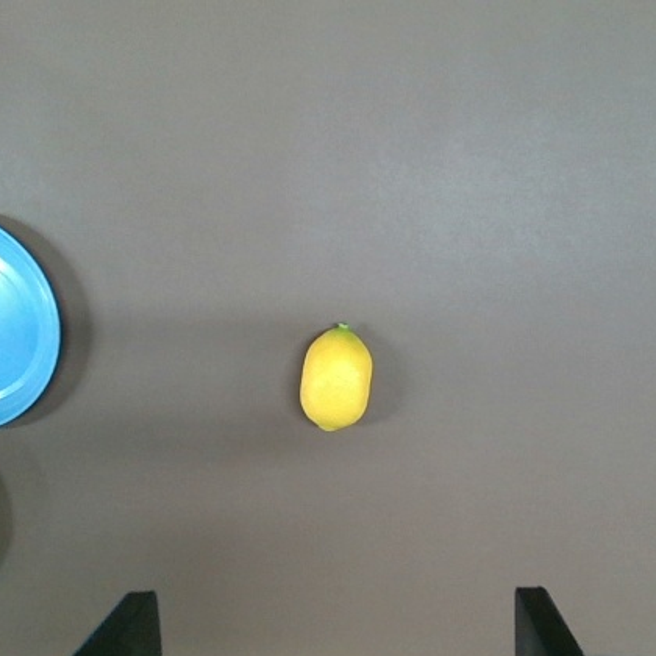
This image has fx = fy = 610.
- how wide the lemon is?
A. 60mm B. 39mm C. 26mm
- A. 60mm
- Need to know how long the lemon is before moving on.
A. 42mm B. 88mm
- B. 88mm
